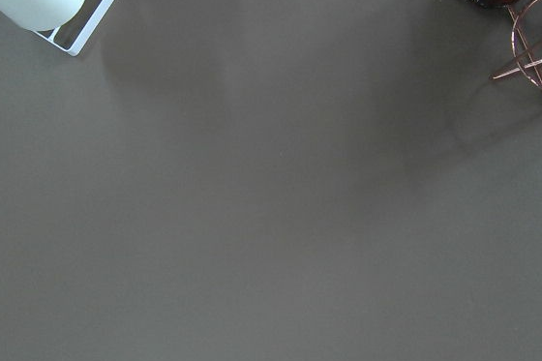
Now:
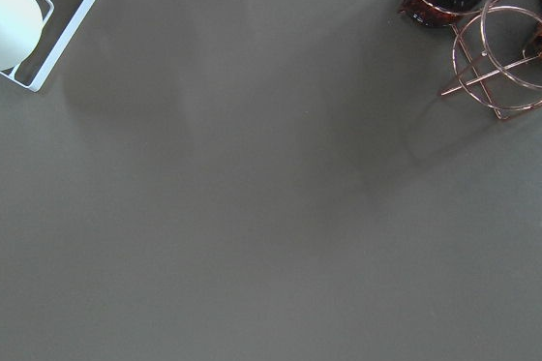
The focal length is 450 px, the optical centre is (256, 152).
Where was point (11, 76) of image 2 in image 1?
[50, 39]
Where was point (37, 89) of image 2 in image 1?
[76, 53]
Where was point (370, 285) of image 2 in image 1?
[406, 269]
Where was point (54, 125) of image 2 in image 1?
[92, 91]
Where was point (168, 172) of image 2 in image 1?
[205, 144]
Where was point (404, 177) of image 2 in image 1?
[448, 162]
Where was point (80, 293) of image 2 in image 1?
[112, 260]
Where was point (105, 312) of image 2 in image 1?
[135, 280]
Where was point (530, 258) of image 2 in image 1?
out of view
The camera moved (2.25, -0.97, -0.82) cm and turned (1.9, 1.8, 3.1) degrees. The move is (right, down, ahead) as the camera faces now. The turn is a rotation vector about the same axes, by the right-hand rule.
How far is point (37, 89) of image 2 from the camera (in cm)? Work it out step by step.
Same point in image 1: (76, 53)
Lens distortion: small
With the camera's turn undone = (76, 53) rotated by (-1.9, -1.8, -3.1) degrees = (56, 78)
Shift in x = 56 - 37 = 19 px
Pixels from centre = 56 - 256 = -200 px
Depth = (focal length * move right - pixels from centre * move ahead) / shift = (450 * 2.25 - (-200) * (-0.82)) / 19 = (1012.5 - 164) / 19 = 848.5 / 19 = 44.7 cm
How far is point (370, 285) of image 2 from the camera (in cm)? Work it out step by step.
Same point in image 1: (406, 269)
Lens distortion: small
With the camera's turn undone = (406, 269) rotated by (-1.9, -1.8, -3.1) degrees = (398, 276)
Shift in x = 398 - 370 = 28 px
Pixels from centre = 398 - 256 = 142 px
Depth = (focal length * move right - pixels from centre * move ahead) / shift = (450 * 2.25 - 142 * (-0.82)) / 28 = (1012.5 - (-116.44)) / 28 = 1128.94 / 28 = 40.3 cm
